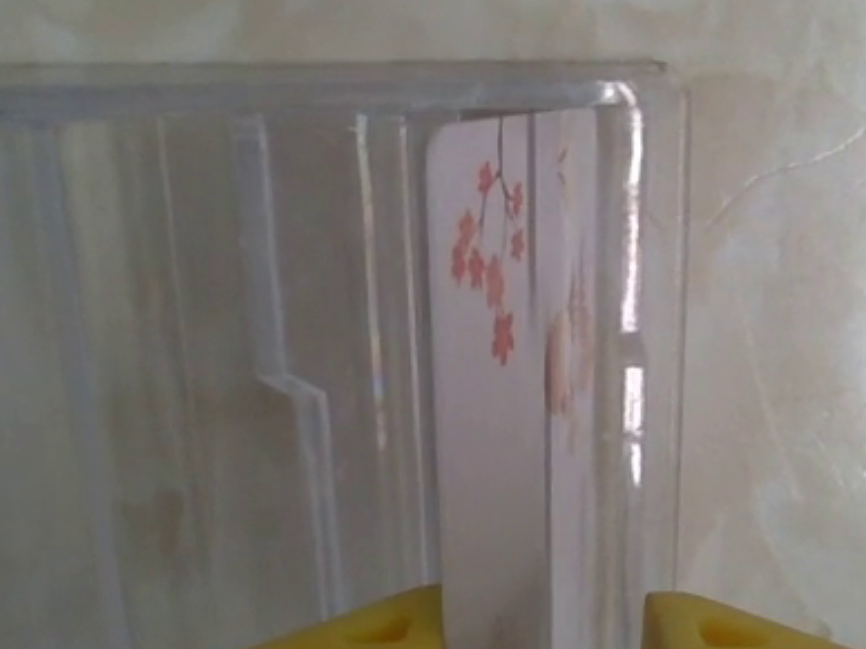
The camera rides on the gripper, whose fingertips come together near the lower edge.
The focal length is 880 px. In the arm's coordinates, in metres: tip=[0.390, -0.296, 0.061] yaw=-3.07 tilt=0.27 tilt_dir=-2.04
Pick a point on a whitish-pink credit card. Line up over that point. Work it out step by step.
Whitish-pink credit card: pixel (510, 440)
Where the gripper would land: (554, 622)
Offset right in the picture: about -0.004 m
Offset up in the picture: about 0.023 m
Picture right, in the arm's axes = (cos(yaw), sin(yaw)) = (cos(-3.07), sin(-3.07)) = (-0.997, -0.072)
Picture up, in the arm's axes = (-sin(yaw), cos(yaw)) = (0.072, -0.997)
Move = offset right * picture right + offset up * picture up = -0.004 * (-0.997, -0.072) + 0.023 * (0.072, -0.997) = (0.006, -0.023) m
Target = tip + move = (0.390, -0.296) + (0.006, -0.023) = (0.396, -0.319) m
Distance to move = sqrt(0.006^2 + (-0.023)^2) = 0.024 m
Lined up to begin with (within 0.02 m)? 0.024 >= 0.02, so no
